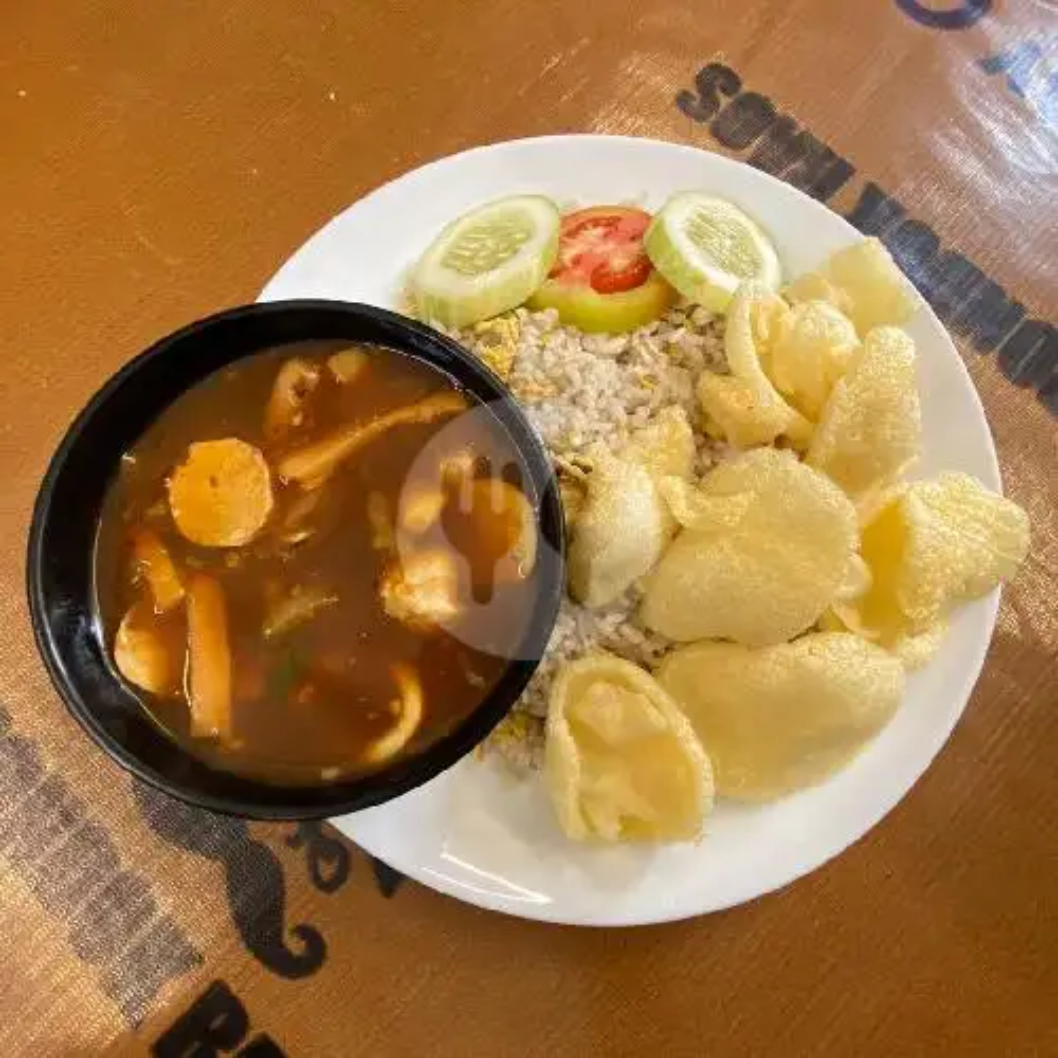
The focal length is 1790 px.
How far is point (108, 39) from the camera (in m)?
0.645
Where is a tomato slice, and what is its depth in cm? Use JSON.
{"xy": [604, 248], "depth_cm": 56.6}
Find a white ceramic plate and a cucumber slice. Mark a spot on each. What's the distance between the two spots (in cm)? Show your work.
White ceramic plate: at (511, 815), depth ≈ 52.5 cm
Cucumber slice: at (487, 261), depth ≈ 55.1 cm
Gap across the image ≈ 16.7 cm
Depth gap = 55.1 - 52.5 = 2.6 cm
Total distance = sqrt(gap across the image^2 + depth gap^2) = sqrt(16.7^2 + 2.6^2) = 16.9 cm
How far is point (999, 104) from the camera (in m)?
0.648
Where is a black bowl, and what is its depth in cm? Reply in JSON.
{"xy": [79, 538], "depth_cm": 49.9}
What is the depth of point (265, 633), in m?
0.499
